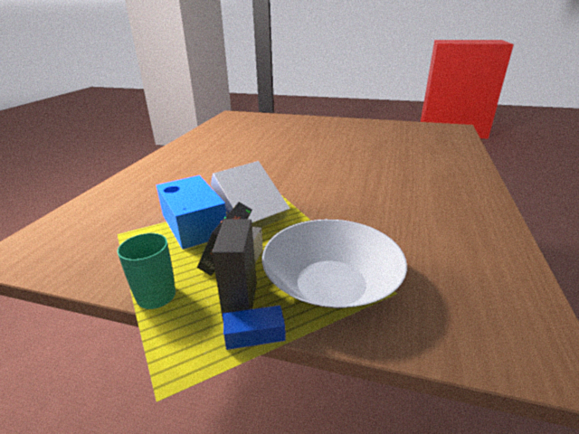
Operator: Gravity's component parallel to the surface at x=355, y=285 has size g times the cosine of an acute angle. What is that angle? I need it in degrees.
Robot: 90°
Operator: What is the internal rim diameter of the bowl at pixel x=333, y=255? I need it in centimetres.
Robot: 20.3 cm
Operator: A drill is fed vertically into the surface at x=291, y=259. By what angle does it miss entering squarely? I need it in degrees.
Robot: 45°
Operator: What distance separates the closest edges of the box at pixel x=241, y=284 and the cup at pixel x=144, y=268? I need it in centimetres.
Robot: 7.7 cm
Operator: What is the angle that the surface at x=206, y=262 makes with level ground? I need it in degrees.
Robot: 90°
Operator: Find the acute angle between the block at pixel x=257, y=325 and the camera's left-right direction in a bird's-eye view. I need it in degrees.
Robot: 10°
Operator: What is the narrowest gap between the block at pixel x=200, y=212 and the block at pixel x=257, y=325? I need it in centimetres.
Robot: 20.9 cm
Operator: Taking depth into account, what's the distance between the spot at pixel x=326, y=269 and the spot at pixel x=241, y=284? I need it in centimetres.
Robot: 17.1 cm
